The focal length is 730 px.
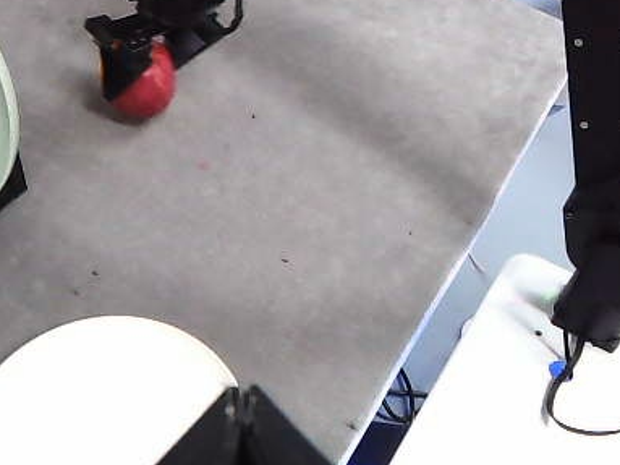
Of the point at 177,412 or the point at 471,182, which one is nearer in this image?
the point at 177,412

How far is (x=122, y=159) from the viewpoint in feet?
2.277

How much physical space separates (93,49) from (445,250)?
428mm

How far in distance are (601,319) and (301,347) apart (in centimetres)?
24.3

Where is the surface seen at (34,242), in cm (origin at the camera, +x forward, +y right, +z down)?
(62.2, -23.9, 0.8)

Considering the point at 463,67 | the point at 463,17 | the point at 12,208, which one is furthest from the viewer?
the point at 463,17

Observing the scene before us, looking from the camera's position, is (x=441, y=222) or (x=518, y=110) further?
(x=518, y=110)

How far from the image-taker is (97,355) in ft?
1.817

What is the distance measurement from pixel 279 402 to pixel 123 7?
0.509 metres

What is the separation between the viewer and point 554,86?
84.7cm

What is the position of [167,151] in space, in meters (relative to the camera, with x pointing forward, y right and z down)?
(0.708, -0.138, -0.079)

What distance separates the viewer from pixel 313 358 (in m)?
0.594

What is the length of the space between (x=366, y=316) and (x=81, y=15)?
0.477m

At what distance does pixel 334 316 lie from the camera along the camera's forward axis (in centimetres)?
62.1

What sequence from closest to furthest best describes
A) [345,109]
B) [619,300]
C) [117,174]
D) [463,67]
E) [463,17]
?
[619,300] < [117,174] < [345,109] < [463,67] < [463,17]

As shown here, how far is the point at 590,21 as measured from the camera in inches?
18.77

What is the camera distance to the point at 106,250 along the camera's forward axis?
2.060 ft

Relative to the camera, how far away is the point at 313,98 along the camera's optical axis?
0.781 metres

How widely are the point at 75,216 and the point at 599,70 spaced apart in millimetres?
431

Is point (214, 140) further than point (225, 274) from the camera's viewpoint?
Yes

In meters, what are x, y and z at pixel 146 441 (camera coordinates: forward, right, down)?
(0.522, -0.119, 0.152)

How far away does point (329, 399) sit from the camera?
0.573m

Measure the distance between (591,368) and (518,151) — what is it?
0.241 metres
